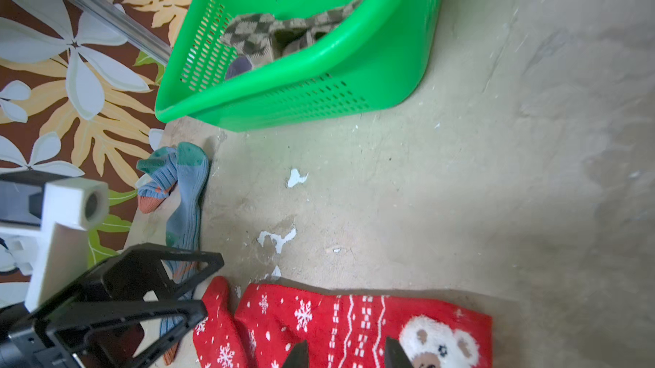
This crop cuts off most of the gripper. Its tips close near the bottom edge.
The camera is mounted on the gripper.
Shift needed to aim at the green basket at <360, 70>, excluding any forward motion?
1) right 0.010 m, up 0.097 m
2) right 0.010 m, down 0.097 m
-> 1
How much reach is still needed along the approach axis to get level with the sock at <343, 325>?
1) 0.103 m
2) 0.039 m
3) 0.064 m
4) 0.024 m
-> 3
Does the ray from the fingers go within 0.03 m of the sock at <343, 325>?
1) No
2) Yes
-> 1
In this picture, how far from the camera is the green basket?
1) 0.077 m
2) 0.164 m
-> 2
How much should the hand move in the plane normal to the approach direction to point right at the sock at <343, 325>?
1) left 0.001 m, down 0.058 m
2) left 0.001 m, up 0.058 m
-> 1
